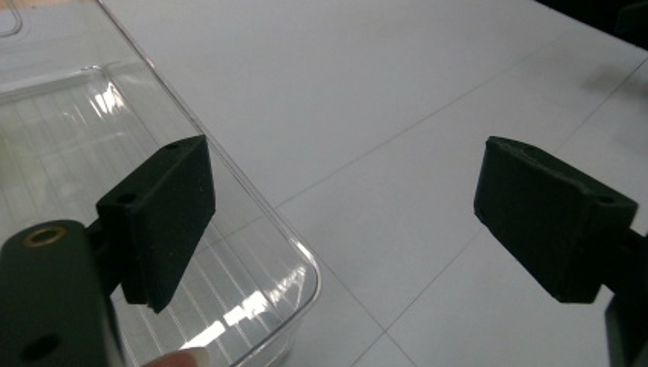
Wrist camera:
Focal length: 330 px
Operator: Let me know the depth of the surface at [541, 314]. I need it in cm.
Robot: about 18.7 cm
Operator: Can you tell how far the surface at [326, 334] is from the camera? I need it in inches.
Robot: about 6.3 in
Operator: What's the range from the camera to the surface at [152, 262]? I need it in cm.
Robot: about 7.0 cm
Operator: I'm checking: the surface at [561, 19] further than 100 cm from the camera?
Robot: no
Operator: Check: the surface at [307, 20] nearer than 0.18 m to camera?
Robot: no
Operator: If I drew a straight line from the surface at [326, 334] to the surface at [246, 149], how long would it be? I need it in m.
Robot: about 0.128 m
